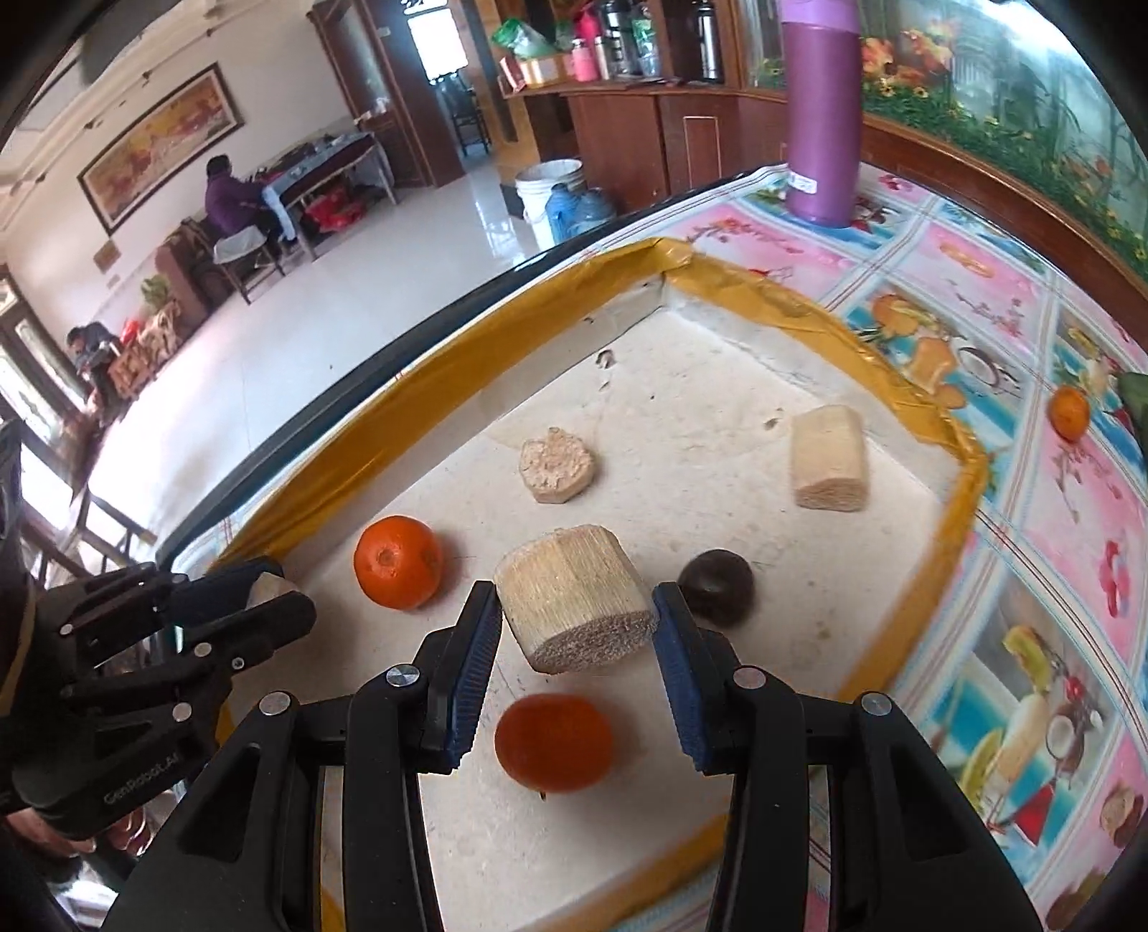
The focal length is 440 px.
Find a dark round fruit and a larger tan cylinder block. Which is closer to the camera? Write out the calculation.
Dark round fruit: pixel (715, 587), depth ~ 12.8 cm
Larger tan cylinder block: pixel (574, 610), depth ~ 10.0 cm
Compare the depths: 10.0 < 12.8
Closer: larger tan cylinder block
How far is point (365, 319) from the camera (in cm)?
185.6
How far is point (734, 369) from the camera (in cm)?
19.2
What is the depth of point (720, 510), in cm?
16.0
